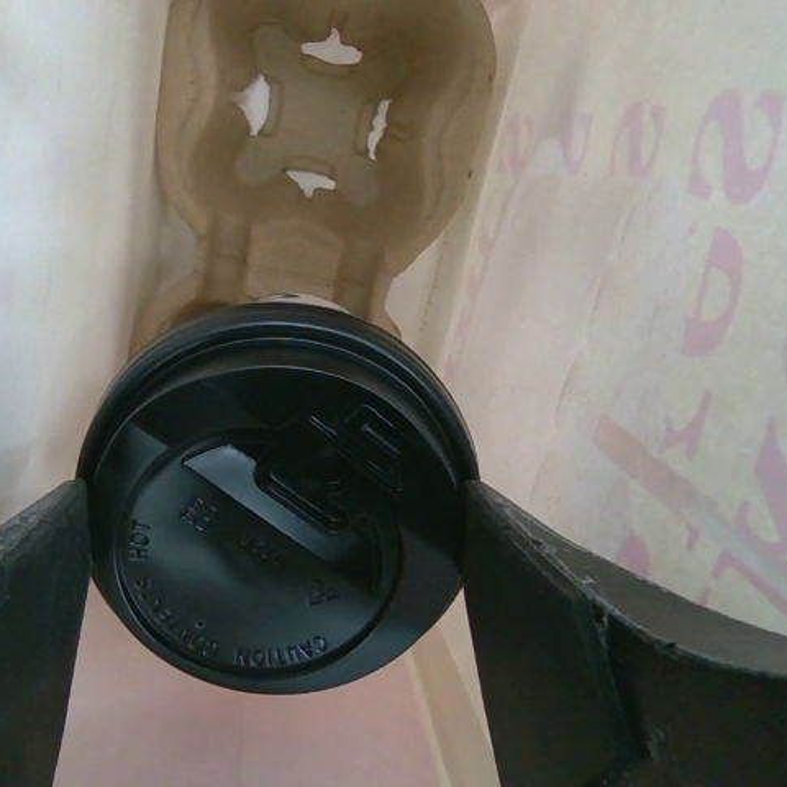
[INFO] the black lid depth (from camera): 13.1cm
[INFO] width of the black lid: 7.4cm
